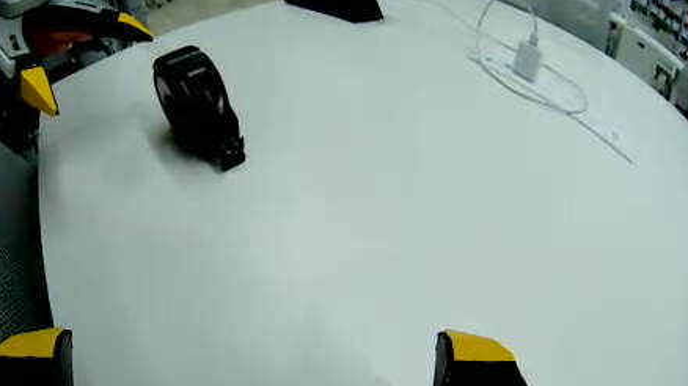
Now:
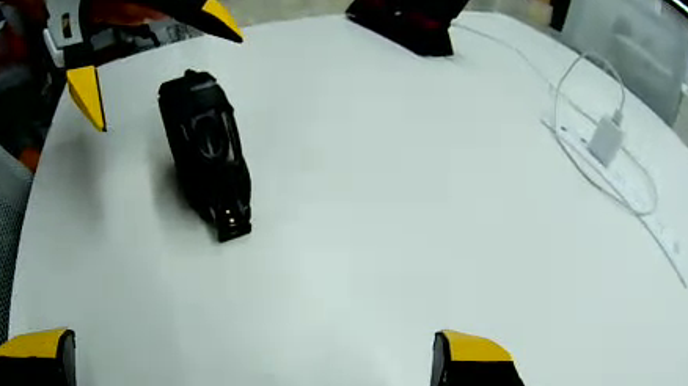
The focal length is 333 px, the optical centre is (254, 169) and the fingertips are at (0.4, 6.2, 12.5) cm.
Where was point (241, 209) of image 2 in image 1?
[234, 143]
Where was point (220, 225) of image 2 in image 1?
[221, 156]
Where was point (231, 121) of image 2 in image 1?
[218, 77]
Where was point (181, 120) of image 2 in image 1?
[180, 77]
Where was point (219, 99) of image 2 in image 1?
[206, 60]
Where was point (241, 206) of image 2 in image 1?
[234, 141]
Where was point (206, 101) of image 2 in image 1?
[192, 61]
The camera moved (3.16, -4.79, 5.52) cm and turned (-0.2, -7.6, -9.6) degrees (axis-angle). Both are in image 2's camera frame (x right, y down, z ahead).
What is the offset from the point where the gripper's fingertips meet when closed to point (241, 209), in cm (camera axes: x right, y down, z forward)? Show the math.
In image 1: (234, 143)
Lens distortion: small
With the camera's turn undone = (234, 143) rotated by (0.2, 7.6, 9.6) degrees = (283, 143)
Shift in y = 143 - 209 = -66 px
Pixels from centre = 143 - 169 = -26 px
Depth = (focal length * move down - pixels from centre * move ahead) / shift = (333 * (-4.79) - (-26) * 5.52) / (-66) = (-1595.07 - (-143.52)) / (-66) = -1451.55 / (-66) = 22.0 cm
Right of the camera = (x - centre x) * depth / focal length = (241 - 254) * 22.0 / 333 = -0.9 cm
Down from the camera = (y - centre y) * depth / focal length = (209 - 169) * 22.0 / 333 = 2.6 cm
Offset = (right, down, depth) - fingertips = (-0.9, 2.6, 22.0) - (0.4, 6.2, 12.5) = (-1.3, -3.6, 9.5) cm
If I closed now, would that point be between the fingertips? no
